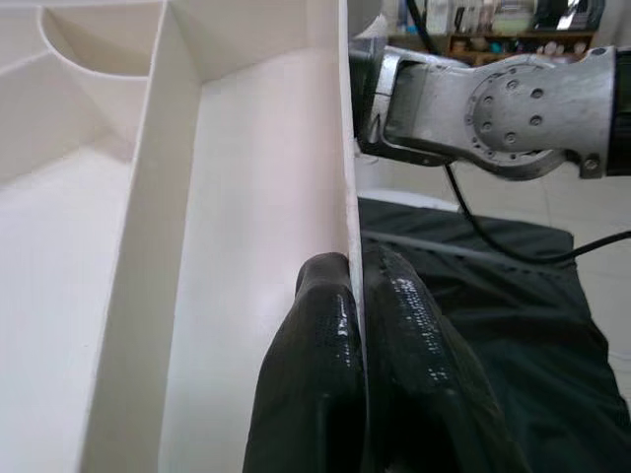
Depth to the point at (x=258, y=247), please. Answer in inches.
About 5.7 inches.

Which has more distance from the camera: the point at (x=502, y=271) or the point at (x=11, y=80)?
Probably the point at (x=502, y=271).

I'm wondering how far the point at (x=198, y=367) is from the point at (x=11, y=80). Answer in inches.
About 6.1 inches, straight-line.

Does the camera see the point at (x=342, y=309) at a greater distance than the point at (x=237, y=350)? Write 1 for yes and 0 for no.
0

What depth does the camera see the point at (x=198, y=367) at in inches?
5.1 inches or so.

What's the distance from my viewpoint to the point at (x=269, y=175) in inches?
6.4 inches from the camera.

